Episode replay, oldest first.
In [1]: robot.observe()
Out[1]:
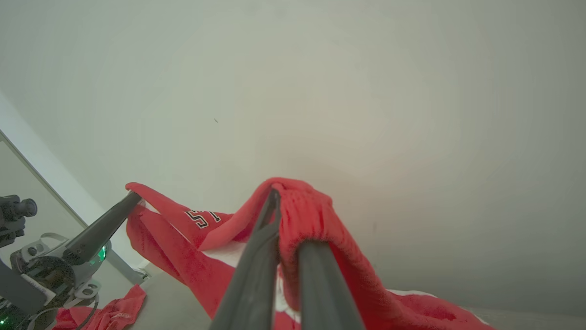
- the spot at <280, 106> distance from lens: 0.323 m
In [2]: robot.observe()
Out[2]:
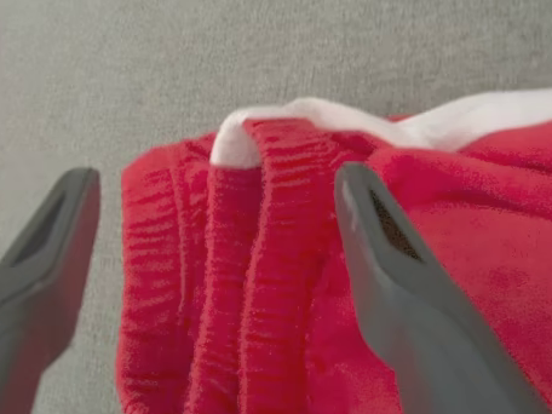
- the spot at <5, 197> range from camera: 0.314 m
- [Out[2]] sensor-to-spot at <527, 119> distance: 0.150 m
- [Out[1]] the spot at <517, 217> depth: 0.241 m
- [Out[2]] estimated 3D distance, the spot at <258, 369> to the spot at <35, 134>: 0.219 m
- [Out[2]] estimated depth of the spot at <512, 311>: 0.135 m
